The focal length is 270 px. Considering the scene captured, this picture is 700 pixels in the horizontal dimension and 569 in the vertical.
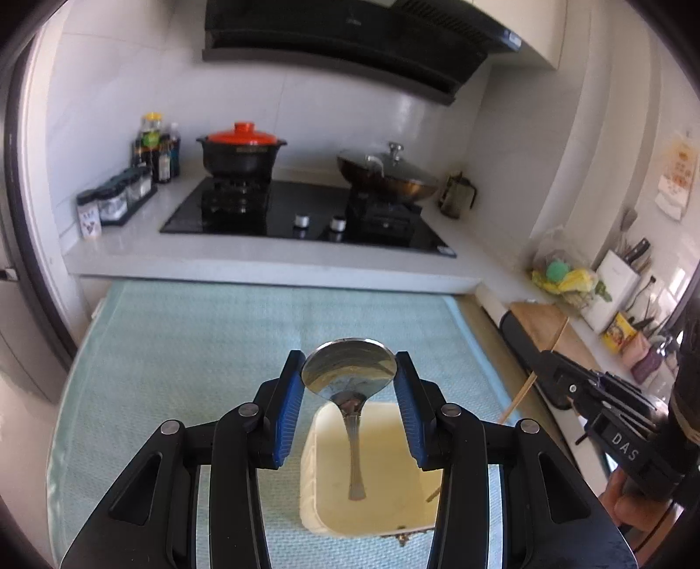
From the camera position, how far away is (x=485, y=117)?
2.690ft

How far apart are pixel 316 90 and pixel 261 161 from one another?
0.401m

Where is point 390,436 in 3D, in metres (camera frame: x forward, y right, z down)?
(0.249, 0.044, 0.152)

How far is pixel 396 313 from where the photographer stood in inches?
21.16

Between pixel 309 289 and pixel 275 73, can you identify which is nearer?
pixel 309 289

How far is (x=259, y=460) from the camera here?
6.3cm

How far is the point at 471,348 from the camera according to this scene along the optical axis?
509mm

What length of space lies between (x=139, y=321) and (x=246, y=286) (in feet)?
0.718

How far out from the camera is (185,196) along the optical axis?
639 millimetres

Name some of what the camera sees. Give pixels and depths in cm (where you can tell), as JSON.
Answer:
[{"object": "metal spoon", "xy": [348, 372], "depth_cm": 10.8}, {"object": "chopstick", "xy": [525, 385]}, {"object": "light blue mat", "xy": [197, 350], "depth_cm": 36.0}, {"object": "orange lid", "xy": [243, 137], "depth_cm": 54.1}, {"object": "cream rectangular tray", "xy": [385, 512], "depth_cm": 23.0}, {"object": "black hob", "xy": [306, 219], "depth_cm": 59.0}]

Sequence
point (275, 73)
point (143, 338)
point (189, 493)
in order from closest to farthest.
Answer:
point (189, 493)
point (143, 338)
point (275, 73)

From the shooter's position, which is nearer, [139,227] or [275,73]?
[139,227]

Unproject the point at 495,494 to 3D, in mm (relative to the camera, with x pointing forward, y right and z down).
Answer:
(251, 205, 283)

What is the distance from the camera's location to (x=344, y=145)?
889 mm

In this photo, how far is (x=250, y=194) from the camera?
635 mm

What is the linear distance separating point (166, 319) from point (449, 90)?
41.91 inches

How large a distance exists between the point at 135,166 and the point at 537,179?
47.77 inches

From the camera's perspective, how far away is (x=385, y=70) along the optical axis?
663 mm
